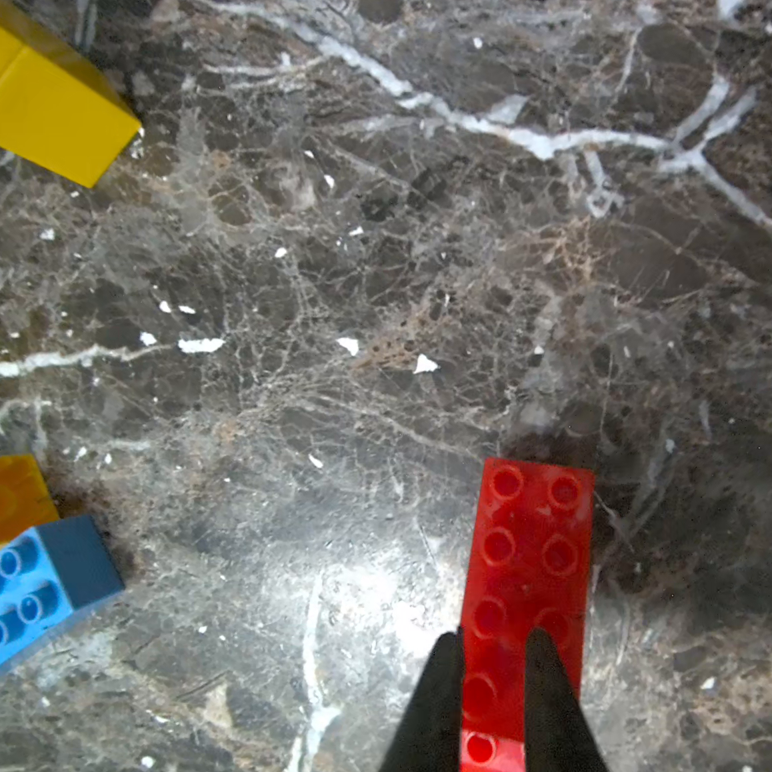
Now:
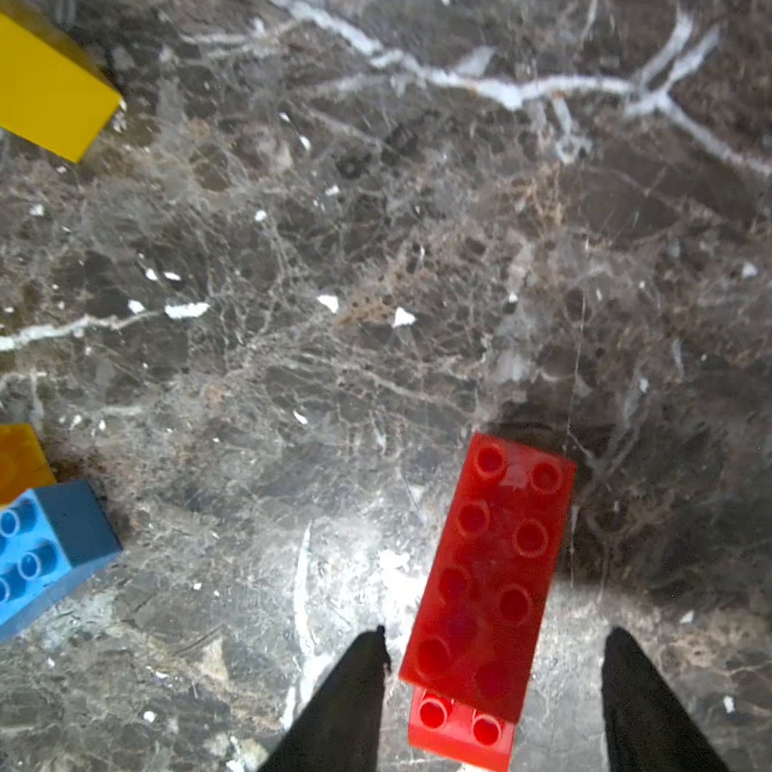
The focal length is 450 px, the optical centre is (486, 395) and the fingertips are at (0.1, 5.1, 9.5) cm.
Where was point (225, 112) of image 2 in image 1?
[247, 145]
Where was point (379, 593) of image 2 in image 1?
[391, 645]
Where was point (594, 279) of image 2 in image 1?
[622, 336]
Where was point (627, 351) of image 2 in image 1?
[654, 411]
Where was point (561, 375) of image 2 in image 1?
[585, 431]
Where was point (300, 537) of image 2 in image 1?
[311, 583]
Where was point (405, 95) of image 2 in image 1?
[433, 139]
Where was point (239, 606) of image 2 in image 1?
[246, 652]
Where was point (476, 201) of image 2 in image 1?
[503, 250]
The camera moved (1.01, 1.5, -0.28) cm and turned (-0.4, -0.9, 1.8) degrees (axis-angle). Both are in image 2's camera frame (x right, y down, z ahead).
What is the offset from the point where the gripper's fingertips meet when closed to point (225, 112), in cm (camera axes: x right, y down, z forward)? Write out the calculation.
Same point in image 1: (247, 145)
Lens distortion: small
With the camera's turn undone = (247, 145) rotated by (0.4, 0.9, -1.8) degrees = (247, 150)
Disparity in y = 150 - 112 = 38 px
Pixels from centre = 150 - 395 = -245 px
Depth = (focal length * move down - pixels from centre * move ahead) / disparity = (450 * 1.5 - (-245) * (-0.28)) / 38 = (675 - 68.6) / 38 = 606.4 / 38 = 16.0 cm
Right of the camera ≈ -9.4 cm
Down from the camera ≈ -9.5 cm
From the fingertips = (right, down, depth) - fingertips = (-9.4, -9.5, 16.0) - (0.1, 5.1, 9.5) = (-9.5, -14.6, 6.5) cm
If I closed now, would that point be between the fingertips? no
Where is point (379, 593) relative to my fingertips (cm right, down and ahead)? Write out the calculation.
Same point in image 1: (391, 645)
Lens distortion: small
With the camera's turn undone = (391, 645) rotated by (0.4, 0.9, -1.8) degrees = (406, 643)
Disparity in y = 643 - 593 = 50 px
Pixels from centre = 643 - 395 = 248 px
Depth = (focal length * move down - pixels from centre * move ahead) / disparity = (450 * 1.5 - 248 * (-0.28)) / 50 = (675 - (-69.44)) / 50 = 744.44 / 50 = 14.9 cm
Right of the camera ≈ -3.6 cm
Down from the camera ≈ 6.1 cm
From the fingertips = (right, down, depth) - fingertips = (-3.6, 6.1, 14.9) - (0.1, 5.1, 9.5) = (-3.7, 1.0, 5.4) cm
If I closed now, would that point be between the fingertips? no
